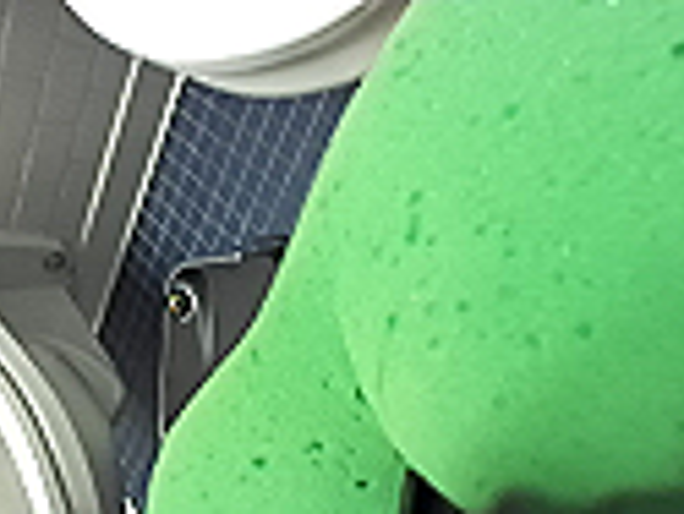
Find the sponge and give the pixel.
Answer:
(577,259)

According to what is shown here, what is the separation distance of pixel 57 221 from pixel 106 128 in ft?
0.759

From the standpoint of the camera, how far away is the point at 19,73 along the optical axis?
854mm

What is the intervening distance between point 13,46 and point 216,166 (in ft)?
1.273

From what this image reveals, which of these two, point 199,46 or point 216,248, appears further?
point 216,248

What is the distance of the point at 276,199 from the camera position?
95.2 cm

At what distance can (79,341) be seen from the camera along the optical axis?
104.0cm

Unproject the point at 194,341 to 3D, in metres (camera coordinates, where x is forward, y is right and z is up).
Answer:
(0.684, -0.208, -0.120)

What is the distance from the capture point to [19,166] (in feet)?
3.083

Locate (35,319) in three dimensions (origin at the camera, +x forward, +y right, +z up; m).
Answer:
(1.026, -0.640, -0.132)

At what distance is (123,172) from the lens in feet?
3.639

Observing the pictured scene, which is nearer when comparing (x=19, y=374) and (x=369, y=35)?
(x=369, y=35)

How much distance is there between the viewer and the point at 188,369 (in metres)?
0.690

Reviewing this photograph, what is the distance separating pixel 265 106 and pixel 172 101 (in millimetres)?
276

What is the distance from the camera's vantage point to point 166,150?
1121 millimetres

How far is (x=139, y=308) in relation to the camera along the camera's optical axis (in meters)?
1.233

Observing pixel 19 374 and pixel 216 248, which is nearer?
pixel 19 374

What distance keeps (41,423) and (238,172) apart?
559 millimetres
